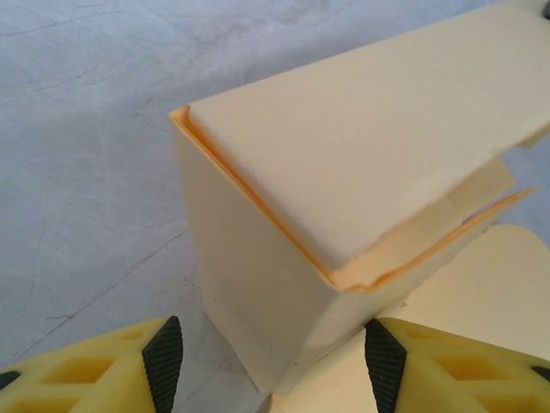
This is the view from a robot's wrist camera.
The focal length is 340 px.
Operator: Is the fingertip distance to the paper box located at (310, 189) shorter than 7.1cm? Return a boolean.
Robot: True
